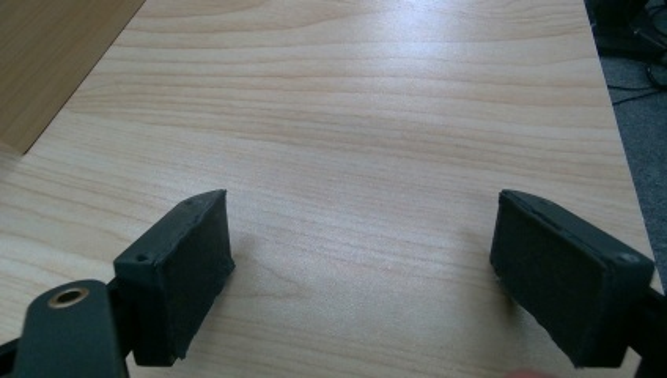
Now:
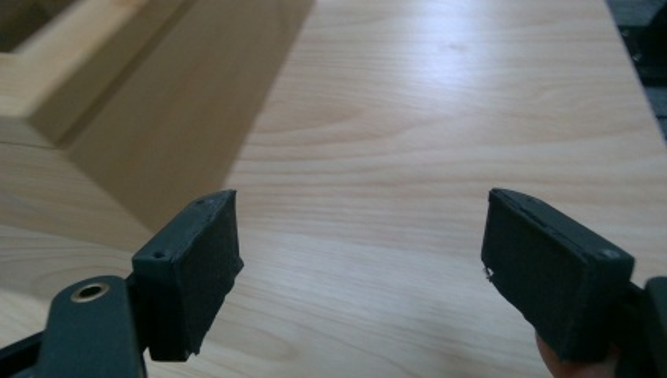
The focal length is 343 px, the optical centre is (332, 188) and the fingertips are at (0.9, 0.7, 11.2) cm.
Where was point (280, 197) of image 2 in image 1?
[160, 87]
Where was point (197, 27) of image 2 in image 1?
out of view
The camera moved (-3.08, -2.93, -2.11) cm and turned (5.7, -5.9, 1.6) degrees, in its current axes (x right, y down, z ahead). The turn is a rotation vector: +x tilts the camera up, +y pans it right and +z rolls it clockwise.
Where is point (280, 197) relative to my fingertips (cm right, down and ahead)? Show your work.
Match in image 1: (160, 87)
Lens distortion: small
Without the rotation = (160, 87) rotated by (-5.7, 5.9, -1.6) degrees = (203, 131)
Parallax in x = 203 - 280 = -77 px
Pixels from centre = 203 - 332 = -129 px
Depth = (focal length * move right - pixels from centre * move ahead) / parallax = (343 * (-3.08) - (-129) * (-2.11)) / (-77) = (-1056.44 - 272.19) / (-77) = -1328.63 / (-77) = 17.3 cm
Right of the camera = (x - centre x) * depth / focal length = (280 - 332) * 17.3 / 343 = -2.6 cm
Down from the camera = (y - centre y) * depth / focal length = (197 - 188) * 17.3 / 343 = 0.5 cm
Offset = (right, down, depth) - fingertips = (-2.6, 0.5, 17.3) - (0.9, 0.7, 11.2) = (-3.5, -0.2, 6.1) cm
Is that point where the fingertips would close? no
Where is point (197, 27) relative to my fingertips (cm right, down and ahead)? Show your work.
Match in image 1: out of view, so can't triangulate
Estimated depth: about 13.9 cm
Right of the camera = (x - centre x) * depth / focal length = (197 - 332) * 13.9 / 343 = -5.5 cm
Down from the camera = (y - centre y) * depth / focal length = (27 - 188) * 13.9 / 343 = -6.5 cm
Offset = (right, down, depth) - fingertips = (-5.5, -6.5, 13.9) - (0.9, 0.7, 11.2) = (-6.4, -7.2, 2.7) cm
Is that point where the fingertips would close? no
